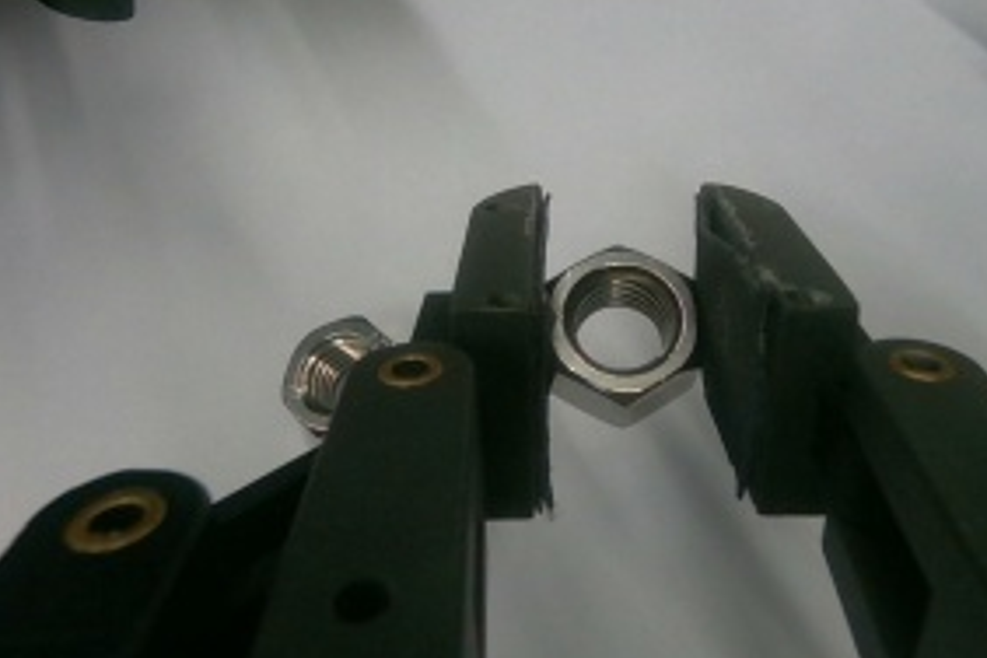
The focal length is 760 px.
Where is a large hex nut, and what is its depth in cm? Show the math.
Pixel: (621, 278)
Edge pixels: (624, 250), (624, 425)
Apparent span = 425 - 250 = 175 px
Actual span ≈ 2.2 cm
Distance from the camera = focal length · actual span / apparent span = 760 · 2.2 / 175 = 9.6 cm
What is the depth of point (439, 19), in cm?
18.8
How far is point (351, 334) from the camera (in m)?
0.137
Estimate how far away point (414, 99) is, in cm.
17.8
